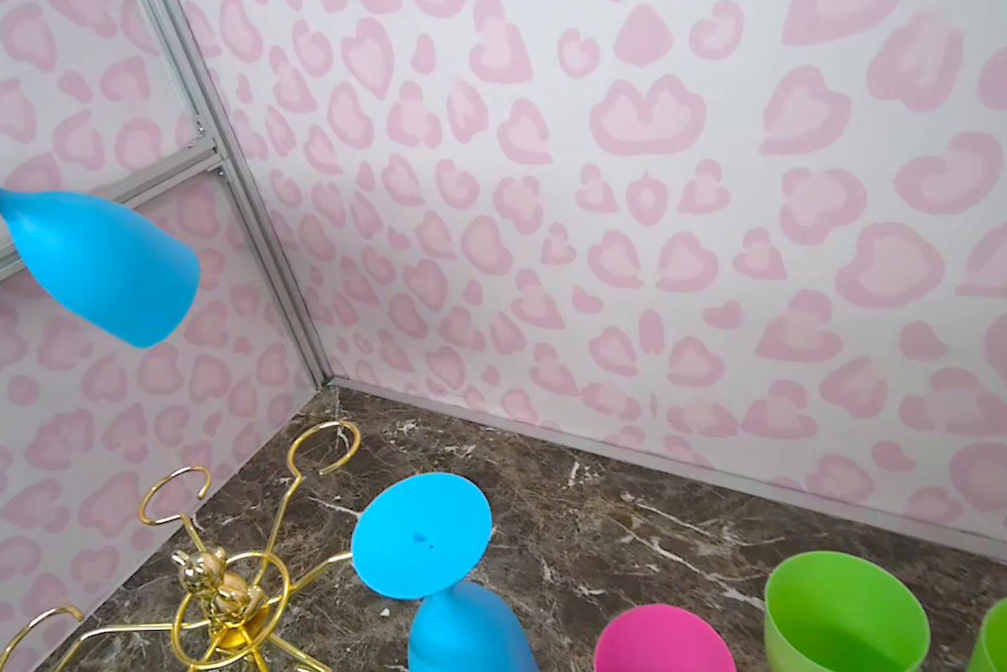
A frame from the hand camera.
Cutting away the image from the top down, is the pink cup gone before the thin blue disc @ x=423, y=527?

no

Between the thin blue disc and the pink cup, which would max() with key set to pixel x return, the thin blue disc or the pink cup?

the pink cup

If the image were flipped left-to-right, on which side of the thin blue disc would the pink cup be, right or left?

left

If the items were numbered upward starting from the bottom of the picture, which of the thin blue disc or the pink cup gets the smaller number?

the pink cup

